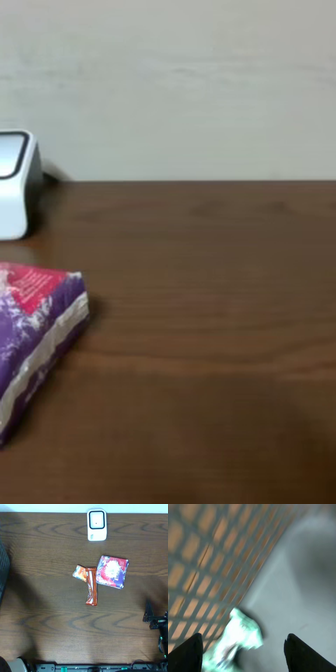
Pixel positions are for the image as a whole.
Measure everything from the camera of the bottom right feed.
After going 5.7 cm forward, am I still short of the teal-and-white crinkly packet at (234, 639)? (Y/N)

Y

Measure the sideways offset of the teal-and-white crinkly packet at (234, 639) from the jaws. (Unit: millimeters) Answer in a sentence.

To be in line with the teal-and-white crinkly packet at (234, 639), the fingertips should slide 14 mm left.

